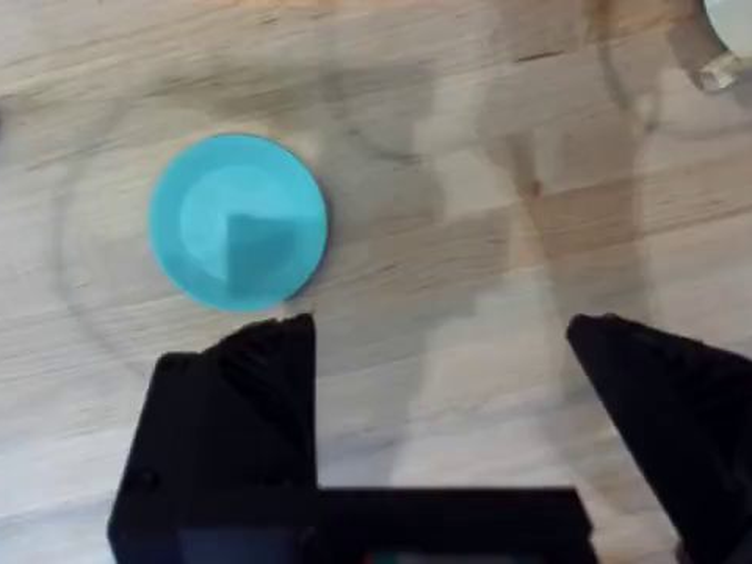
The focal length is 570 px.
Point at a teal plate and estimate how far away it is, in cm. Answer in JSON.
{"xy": [235, 220], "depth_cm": 37.3}
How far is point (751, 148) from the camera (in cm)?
39.5
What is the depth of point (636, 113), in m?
0.384
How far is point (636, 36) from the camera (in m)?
0.374
